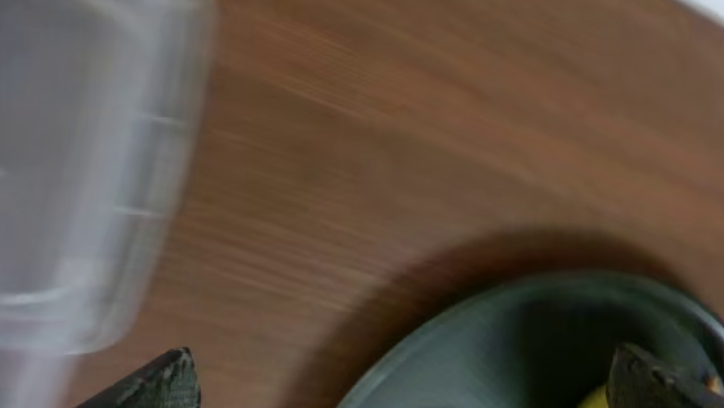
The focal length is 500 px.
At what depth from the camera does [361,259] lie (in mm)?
281

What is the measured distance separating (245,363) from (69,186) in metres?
0.124

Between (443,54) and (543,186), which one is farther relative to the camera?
(543,186)

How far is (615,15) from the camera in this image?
297 millimetres

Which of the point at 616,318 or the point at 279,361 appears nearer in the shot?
the point at 279,361

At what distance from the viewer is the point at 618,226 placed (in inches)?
12.34

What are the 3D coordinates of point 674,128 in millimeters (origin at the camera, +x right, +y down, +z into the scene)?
(212, -51, 315)

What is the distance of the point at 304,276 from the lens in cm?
27.6

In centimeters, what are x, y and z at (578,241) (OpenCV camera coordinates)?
(14.1, 2.4, 30.8)

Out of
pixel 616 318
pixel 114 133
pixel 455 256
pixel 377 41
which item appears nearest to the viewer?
pixel 114 133

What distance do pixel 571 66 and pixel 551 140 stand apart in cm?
4.8

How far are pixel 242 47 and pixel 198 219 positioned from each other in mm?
91

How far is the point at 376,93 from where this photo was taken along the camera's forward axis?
0.273 metres

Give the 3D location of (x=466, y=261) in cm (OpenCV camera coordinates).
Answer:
(6.3, 3.4, 29.4)

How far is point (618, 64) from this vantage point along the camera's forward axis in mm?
301

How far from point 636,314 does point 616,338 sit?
22 millimetres

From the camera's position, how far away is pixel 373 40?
26.9 centimetres

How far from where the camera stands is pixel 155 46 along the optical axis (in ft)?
0.814

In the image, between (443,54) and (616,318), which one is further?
(616,318)

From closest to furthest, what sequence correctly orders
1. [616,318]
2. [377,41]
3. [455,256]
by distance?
[377,41], [455,256], [616,318]

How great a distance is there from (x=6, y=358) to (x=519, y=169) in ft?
0.935

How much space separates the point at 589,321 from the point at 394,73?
0.664 feet

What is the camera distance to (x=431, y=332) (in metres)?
0.288
